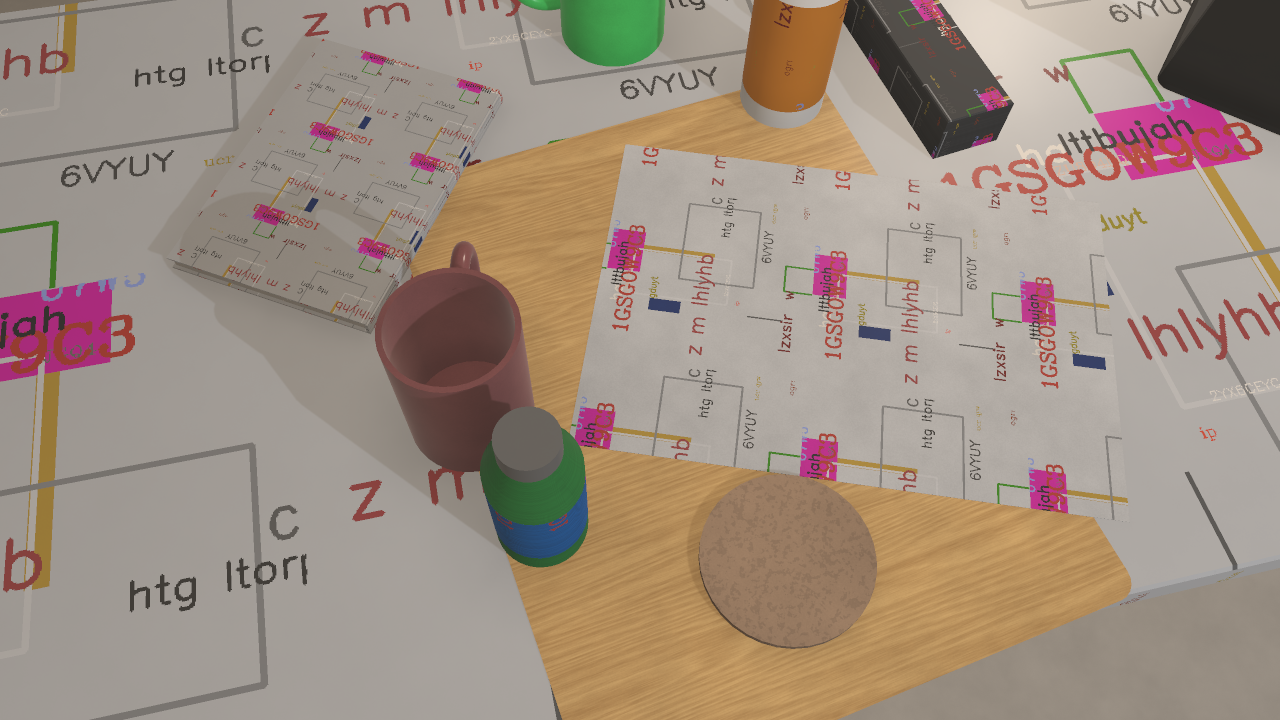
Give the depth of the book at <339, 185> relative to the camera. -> 0.616 m
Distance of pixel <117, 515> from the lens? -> 0.523 m
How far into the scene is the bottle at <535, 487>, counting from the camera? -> 0.442 m
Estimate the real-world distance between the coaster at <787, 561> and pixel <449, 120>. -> 0.342 m
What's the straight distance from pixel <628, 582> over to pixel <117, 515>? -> 0.264 m
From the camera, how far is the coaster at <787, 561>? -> 0.515 m
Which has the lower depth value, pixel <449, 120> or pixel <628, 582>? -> pixel <628, 582>
